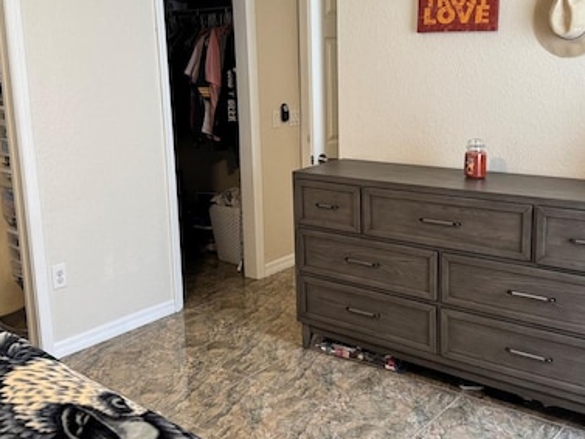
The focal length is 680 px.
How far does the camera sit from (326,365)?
337 centimetres

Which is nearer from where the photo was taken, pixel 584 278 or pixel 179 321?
pixel 584 278

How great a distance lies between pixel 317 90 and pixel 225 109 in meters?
1.15

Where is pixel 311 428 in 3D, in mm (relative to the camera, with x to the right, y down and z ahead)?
(77, 856, 2793)

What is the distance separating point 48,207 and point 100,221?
0.32m

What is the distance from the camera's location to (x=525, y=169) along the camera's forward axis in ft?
10.2

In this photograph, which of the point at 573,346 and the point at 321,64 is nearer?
the point at 573,346

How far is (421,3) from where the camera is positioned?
10.7 ft

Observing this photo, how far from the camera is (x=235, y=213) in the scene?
488 centimetres

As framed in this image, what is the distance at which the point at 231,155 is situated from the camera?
5.33m

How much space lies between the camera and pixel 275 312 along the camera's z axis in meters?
4.09

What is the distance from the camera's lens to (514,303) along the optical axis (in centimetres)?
274

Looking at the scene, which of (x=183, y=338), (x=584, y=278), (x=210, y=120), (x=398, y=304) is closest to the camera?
(x=584, y=278)

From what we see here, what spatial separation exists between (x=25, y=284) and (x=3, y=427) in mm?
2314

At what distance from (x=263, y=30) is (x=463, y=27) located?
5.20ft

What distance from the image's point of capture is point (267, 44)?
4390mm

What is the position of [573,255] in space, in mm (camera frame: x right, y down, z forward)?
(1061, 134, 2544)

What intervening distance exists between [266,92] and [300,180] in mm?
1327

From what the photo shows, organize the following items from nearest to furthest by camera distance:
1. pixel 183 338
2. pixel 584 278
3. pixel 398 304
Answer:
pixel 584 278, pixel 398 304, pixel 183 338

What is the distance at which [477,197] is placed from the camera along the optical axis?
9.00ft

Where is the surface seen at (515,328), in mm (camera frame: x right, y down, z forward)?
(914, 443, 2764)

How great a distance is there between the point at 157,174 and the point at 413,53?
1584 millimetres

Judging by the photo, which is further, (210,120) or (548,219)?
(210,120)
